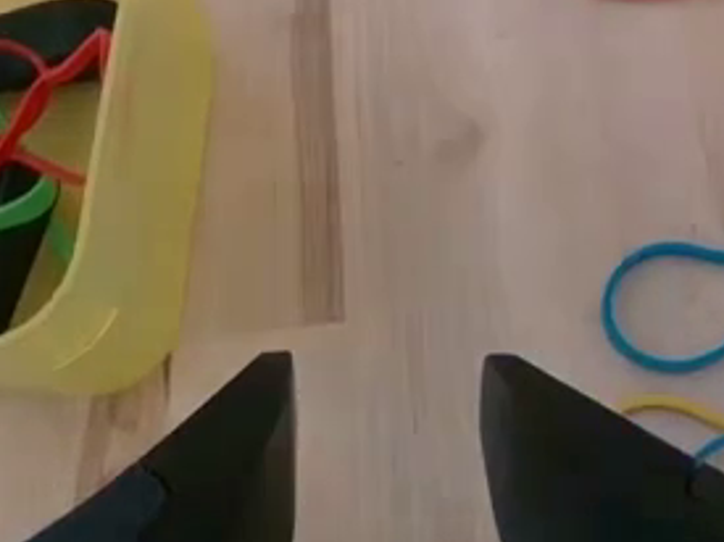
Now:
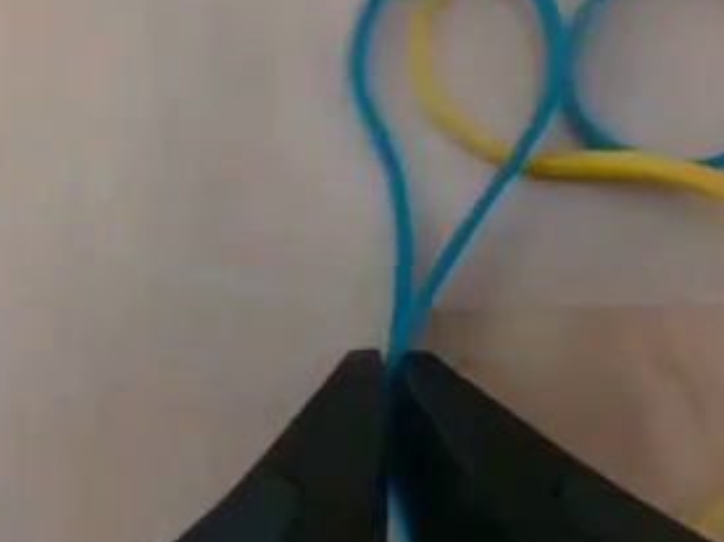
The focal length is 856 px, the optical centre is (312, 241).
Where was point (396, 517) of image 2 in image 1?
on the gripper
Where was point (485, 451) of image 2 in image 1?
on the gripper
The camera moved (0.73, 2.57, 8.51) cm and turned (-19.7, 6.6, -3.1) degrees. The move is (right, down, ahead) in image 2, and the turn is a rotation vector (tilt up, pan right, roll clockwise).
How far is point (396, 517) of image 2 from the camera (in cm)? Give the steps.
Match in image 1: it moves with the camera, so can't triangulate
Depth by eye ≈ 9.9 cm
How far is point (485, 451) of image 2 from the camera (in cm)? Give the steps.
Match in image 1: it moves with the camera, so can't triangulate
Depth by eye ≈ 7.7 cm
